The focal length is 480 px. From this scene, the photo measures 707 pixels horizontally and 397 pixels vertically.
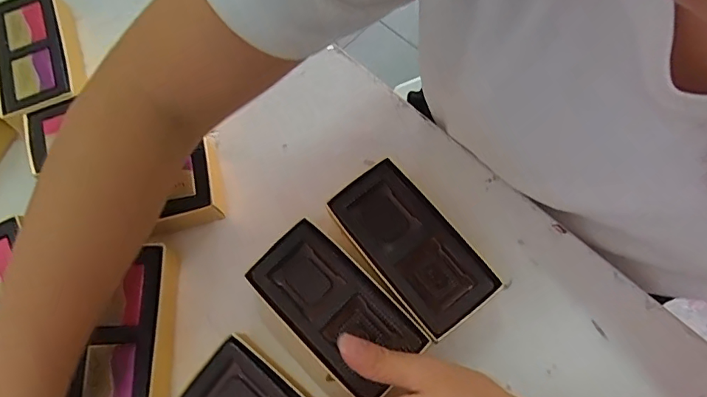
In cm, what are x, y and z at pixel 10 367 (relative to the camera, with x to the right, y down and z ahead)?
(-18.5, 9.1, 25.8)

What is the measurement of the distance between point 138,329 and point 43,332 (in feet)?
0.169

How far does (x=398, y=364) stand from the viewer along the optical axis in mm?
259

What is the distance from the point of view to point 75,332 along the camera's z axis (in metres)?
0.282

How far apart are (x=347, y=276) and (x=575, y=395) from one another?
0.161 metres

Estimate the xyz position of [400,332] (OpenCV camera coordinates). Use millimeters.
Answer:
(29, 82, 294)

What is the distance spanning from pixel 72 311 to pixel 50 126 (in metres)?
0.154

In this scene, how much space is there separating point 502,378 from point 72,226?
278 mm

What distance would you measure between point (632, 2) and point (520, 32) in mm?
46

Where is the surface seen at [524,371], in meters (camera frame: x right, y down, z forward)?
(0.110, 0.111, 0.308)

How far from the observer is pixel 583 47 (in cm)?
21.9

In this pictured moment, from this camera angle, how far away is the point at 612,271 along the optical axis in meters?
0.324

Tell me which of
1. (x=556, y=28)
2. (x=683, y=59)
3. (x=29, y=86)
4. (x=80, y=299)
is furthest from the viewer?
(x=29, y=86)

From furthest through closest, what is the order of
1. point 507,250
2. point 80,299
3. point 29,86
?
point 29,86
point 507,250
point 80,299

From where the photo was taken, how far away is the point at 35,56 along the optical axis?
38.1cm

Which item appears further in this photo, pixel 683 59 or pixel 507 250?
pixel 507 250

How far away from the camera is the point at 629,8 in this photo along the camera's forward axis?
20.3 cm

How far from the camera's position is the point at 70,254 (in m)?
0.279

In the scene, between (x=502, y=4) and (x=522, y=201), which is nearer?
(x=502, y=4)

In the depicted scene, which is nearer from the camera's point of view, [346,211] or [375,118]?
[346,211]

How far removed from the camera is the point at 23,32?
1.293 feet

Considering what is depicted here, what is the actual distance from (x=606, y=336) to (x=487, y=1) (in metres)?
0.226

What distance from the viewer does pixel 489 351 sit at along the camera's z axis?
0.312 m
